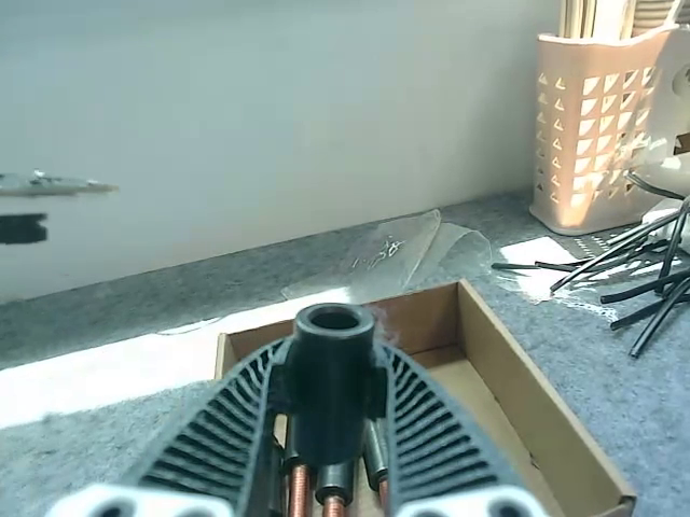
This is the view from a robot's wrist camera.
Point <611, 93> or the dark sleeve at <330, 393>: which one is nearer the camera?
the dark sleeve at <330, 393>
From the camera's point of view, which is nearer: point <340, 226> or the cardboard box at <527, 382>?
the cardboard box at <527, 382>
Distance of point <429, 110> from the lens? Round it.
roughly 47 cm
In this picture, how far from the camera is point <475, 38>? Round it.
roughly 45 cm
Point <469, 186> — depth? Round it.
roughly 52 cm
How far does the cardboard box at <527, 382> sit from the dark sleeve at <330, 393>? Round it.
roughly 15 cm
